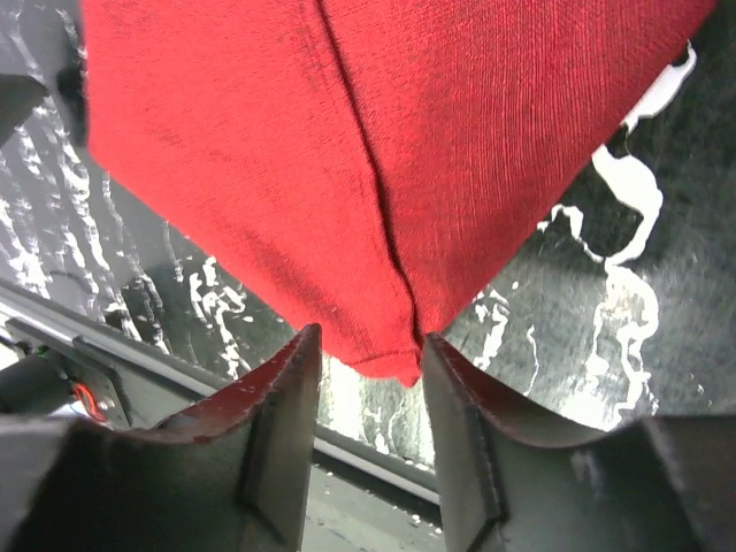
What depth does the camera see the spot at pixel (368,21) at?
A: 15.2 cm
B: 8.6 cm
A
Tell me the distance from the camera to the spot at pixel (518,174).
A: 7.8 cm
B: 14.4 cm
B
Along the viewing direction, how far away is the spot at pixel (470,268)?
A: 16.7 cm
B: 27.7 cm
A
At what distance from the camera does the spot at pixel (21,117) appear?
A: 13.3 cm
B: 26.9 cm
C: 54.4 cm
D: 109.8 cm
B
Which sits further from the lens, the spot at pixel (554,405) or the spot at pixel (55,237)?
A: the spot at pixel (55,237)
B: the spot at pixel (554,405)
A
camera to the spot at pixel (383,216) distance pls
A: 17.8 cm
B: 37.1 cm
C: 8.6 cm
A
